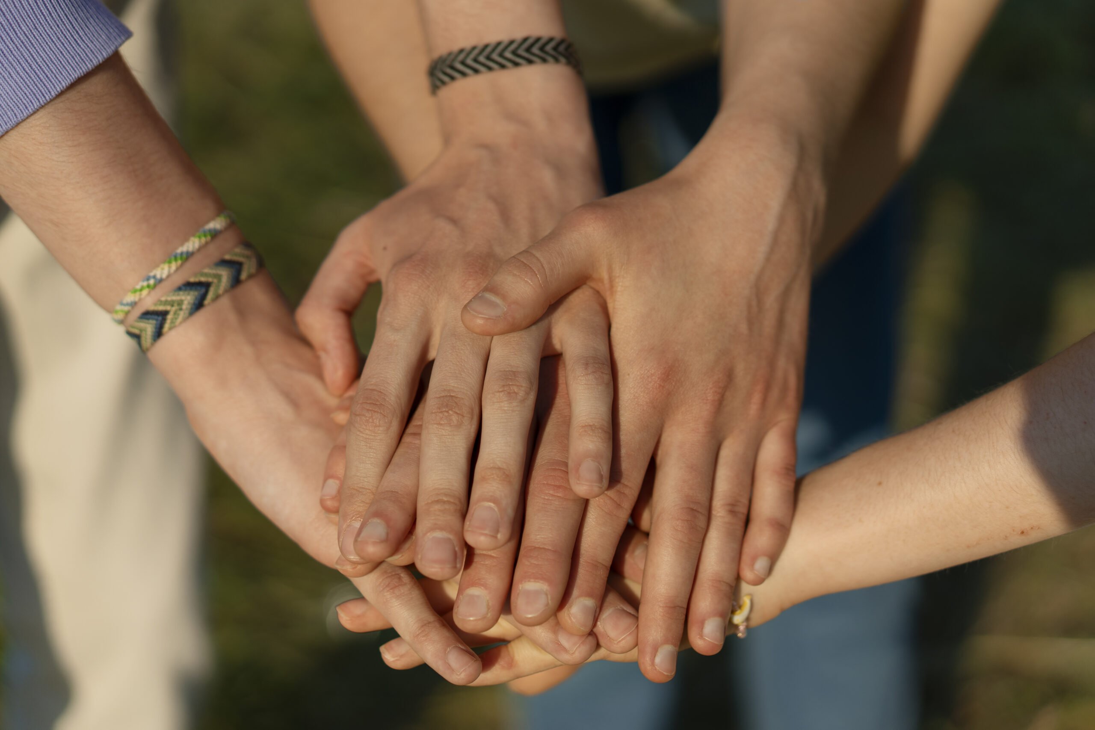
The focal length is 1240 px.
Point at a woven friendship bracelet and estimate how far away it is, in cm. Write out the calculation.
Position in the image: (501, 58)
Edges: (429, 69), (573, 46)
Size in pixels = √((573 - 429)² + (69 - 46)²) = 146 px
Real size ≈ 5.6 cm
Distance = focal length × real size / size in pixels = 1240 × 5.6 / 146 = 47.6 cm
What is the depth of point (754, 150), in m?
0.453
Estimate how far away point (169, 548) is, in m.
0.546
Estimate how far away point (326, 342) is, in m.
0.469
